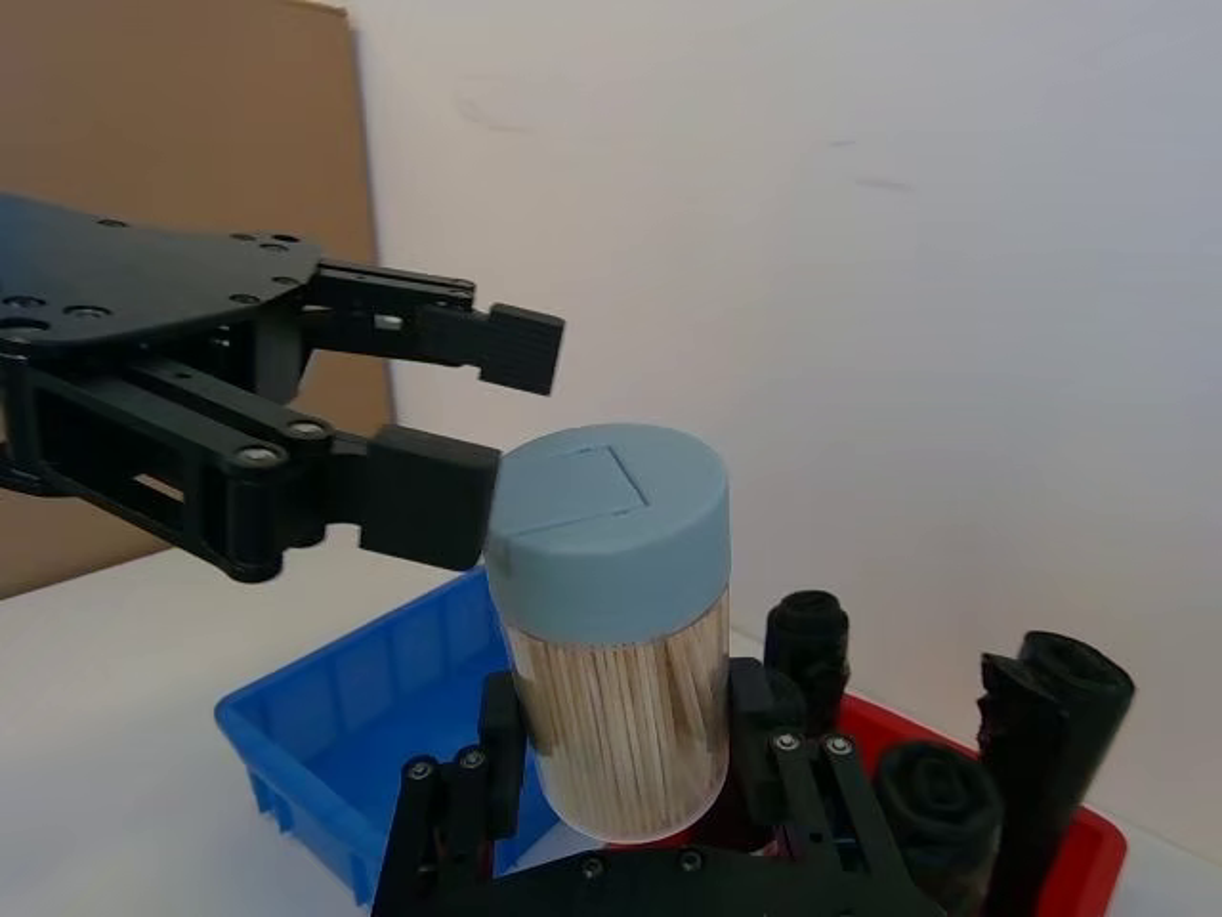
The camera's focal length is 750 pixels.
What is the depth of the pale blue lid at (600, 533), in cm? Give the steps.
Real span: about 4.2 cm
Opposite edges: (489, 533), (728, 533)
Span in pixels = 728 - 489 = 239 px
Depth = focal length * real span / span in pixels = 750 * 4.2 / 239 = 13.2 cm
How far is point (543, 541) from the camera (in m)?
0.122
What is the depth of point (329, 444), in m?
0.106
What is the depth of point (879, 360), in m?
0.471
